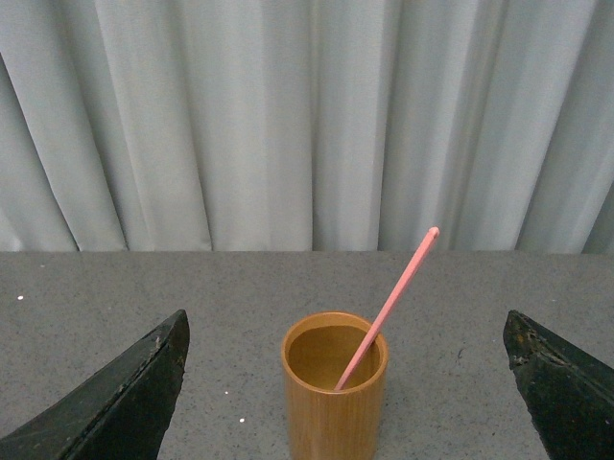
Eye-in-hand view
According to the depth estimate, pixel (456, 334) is 473 mm from the camera.
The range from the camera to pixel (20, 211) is 595 mm.
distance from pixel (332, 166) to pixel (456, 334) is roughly 302 mm
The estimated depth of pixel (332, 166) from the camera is 600 mm.
